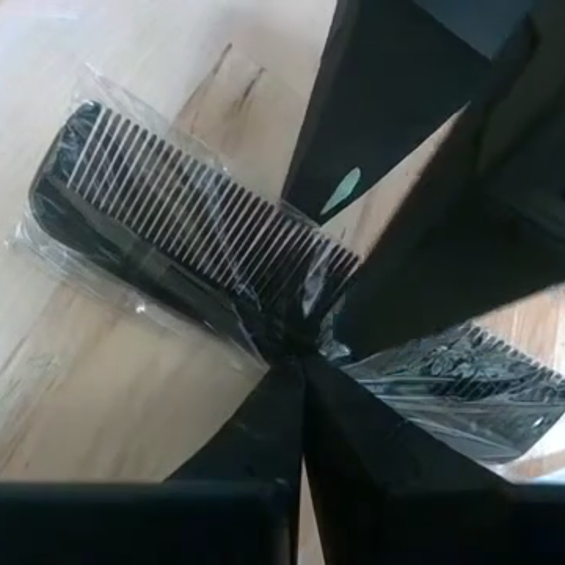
The comb at column 137, row 204 measures 2.8 centimeters across.
In camera coordinates, the comb at column 137, row 204 has a depth of 9.6 centimeters.
